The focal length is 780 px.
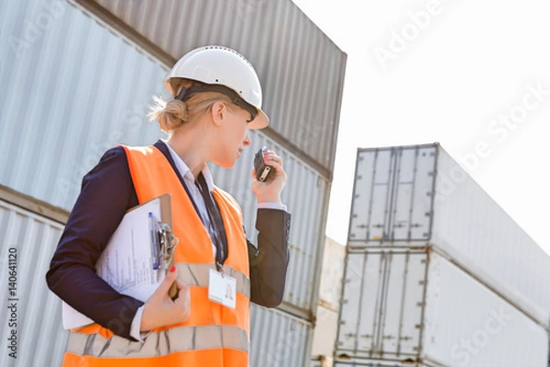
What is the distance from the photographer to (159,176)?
213 centimetres

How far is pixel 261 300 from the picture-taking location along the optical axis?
8.33 ft

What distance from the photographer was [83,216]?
1980 millimetres

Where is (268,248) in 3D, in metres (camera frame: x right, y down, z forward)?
(-0.02, 0.21, 2.56)

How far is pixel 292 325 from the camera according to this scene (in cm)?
927

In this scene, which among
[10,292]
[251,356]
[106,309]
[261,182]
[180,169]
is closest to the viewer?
[106,309]

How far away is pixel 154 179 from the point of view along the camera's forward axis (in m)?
2.10

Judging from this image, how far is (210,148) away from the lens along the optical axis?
2330 millimetres

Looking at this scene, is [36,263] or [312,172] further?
[312,172]

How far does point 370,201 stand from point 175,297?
41.8 ft

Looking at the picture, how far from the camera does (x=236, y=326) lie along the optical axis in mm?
2150

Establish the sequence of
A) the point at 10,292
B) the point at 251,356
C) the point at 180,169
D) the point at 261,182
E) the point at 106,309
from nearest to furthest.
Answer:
1. the point at 106,309
2. the point at 180,169
3. the point at 261,182
4. the point at 10,292
5. the point at 251,356

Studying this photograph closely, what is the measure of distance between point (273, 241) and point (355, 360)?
11673 mm

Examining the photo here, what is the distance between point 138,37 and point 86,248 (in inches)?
208

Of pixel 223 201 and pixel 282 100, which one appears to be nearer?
pixel 223 201

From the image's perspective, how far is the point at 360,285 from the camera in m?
14.3

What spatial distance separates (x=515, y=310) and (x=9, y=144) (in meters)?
14.1

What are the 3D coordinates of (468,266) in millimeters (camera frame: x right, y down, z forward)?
(3695, 1581, 14773)

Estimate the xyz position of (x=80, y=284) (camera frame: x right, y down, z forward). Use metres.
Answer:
(-0.48, 0.25, 1.91)

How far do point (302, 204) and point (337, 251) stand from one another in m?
13.5

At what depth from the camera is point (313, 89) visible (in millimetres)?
10141

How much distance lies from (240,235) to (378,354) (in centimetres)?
1174
